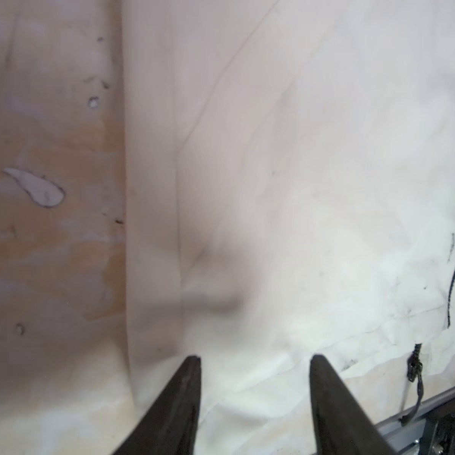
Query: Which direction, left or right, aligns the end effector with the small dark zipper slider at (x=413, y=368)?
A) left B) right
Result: B
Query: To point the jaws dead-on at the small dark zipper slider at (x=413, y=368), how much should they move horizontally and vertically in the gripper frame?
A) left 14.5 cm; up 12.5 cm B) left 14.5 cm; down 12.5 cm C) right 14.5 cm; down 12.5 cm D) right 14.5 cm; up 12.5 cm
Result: C
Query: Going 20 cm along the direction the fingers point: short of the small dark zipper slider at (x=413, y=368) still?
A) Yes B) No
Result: B
